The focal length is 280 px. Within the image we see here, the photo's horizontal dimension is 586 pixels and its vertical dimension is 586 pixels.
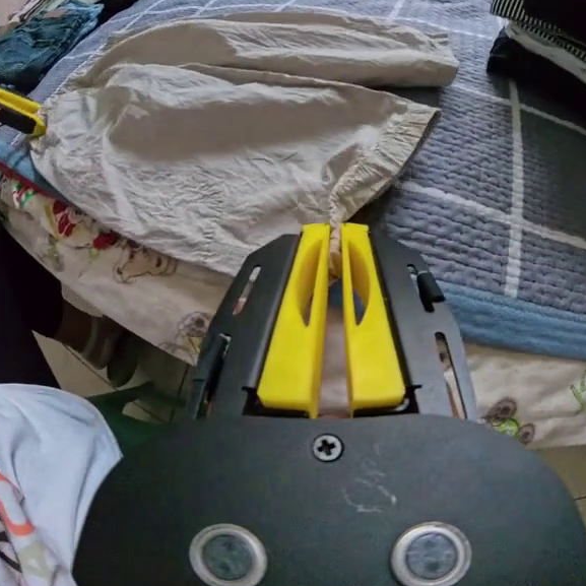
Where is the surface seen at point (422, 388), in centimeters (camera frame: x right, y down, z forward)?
(3.0, 2.4, 6.2)

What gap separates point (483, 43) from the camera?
0.758ft

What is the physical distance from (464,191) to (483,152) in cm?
5.6

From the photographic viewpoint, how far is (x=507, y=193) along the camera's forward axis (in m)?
0.187

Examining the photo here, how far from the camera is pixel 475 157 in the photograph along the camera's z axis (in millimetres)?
200

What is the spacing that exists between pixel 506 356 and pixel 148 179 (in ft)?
1.102

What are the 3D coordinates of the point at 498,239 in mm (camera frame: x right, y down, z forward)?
(158, -36, 181)

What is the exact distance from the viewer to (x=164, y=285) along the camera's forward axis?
0.232m

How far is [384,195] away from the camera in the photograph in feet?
0.674

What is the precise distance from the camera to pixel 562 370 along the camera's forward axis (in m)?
0.152

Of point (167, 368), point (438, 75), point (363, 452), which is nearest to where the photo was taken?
point (363, 452)

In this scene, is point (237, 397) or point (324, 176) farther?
point (324, 176)

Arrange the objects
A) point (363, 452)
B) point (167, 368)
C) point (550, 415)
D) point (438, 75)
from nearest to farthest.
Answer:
1. point (363, 452)
2. point (550, 415)
3. point (438, 75)
4. point (167, 368)

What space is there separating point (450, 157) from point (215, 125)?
220 millimetres

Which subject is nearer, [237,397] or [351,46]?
[237,397]

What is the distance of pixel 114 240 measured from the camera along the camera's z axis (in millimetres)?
249

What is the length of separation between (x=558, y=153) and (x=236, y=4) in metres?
0.579

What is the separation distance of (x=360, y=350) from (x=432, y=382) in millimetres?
20

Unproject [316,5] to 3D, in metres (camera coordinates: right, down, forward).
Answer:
(0.013, -0.464, 0.312)

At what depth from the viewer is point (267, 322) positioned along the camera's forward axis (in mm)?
82

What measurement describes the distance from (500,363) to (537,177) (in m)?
0.177

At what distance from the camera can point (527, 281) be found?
0.551 ft
